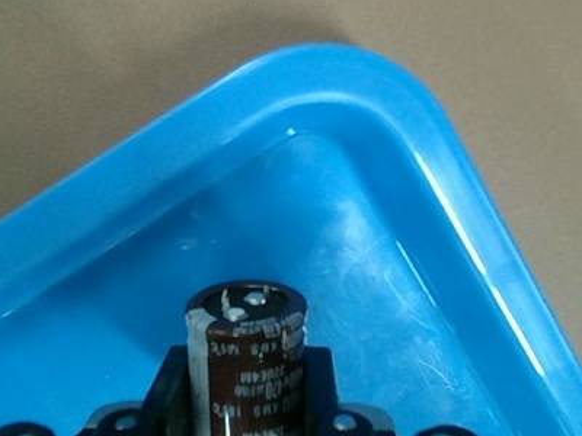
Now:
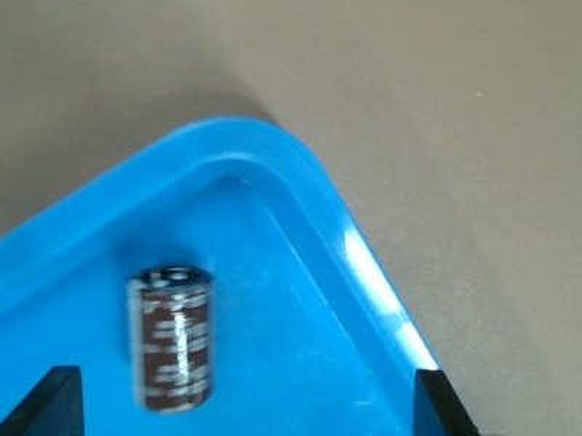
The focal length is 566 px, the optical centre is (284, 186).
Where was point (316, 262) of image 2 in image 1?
[423, 242]
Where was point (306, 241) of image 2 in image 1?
[412, 215]
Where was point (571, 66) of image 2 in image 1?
out of view
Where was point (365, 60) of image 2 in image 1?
out of view
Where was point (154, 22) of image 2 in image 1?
out of view
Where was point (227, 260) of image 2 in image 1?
[304, 241]
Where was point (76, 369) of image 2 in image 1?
on the gripper
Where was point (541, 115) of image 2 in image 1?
out of view
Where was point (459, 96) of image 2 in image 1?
out of view
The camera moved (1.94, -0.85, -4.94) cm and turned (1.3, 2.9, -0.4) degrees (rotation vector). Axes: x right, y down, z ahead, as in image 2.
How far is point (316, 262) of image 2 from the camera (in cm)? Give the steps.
In image 1: (423, 242)
Lens distortion: small
Corrected for the turn = (423, 242) rotated by (-1.3, -2.9, 0.4) degrees = (393, 255)
Shift in x = 393 - 316 = 77 px
Pixels from centre = 393 - 284 = 109 px
Depth = (focal length * move right - pixels from centre * move ahead) / shift = (566 * 1.94 - 109 * (-4.94)) / 77 = (1098.04 - (-538.46)) / 77 = 1636.5 / 77 = 21.3 cm
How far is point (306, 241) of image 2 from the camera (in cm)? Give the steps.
In image 1: (412, 215)
Lens distortion: small
Corrected for the turn = (412, 215) rotated by (-1.3, -2.9, 0.4) degrees = (382, 228)
Shift in x = 382 - 306 = 76 px
Pixels from centre = 382 - 284 = 98 px
Depth = (focal length * move right - pixels from centre * move ahead) / shift = (566 * 1.94 - 98 * (-4.94)) / 76 = (1098.04 - (-484.12)) / 76 = 1582.16 / 76 = 20.8 cm
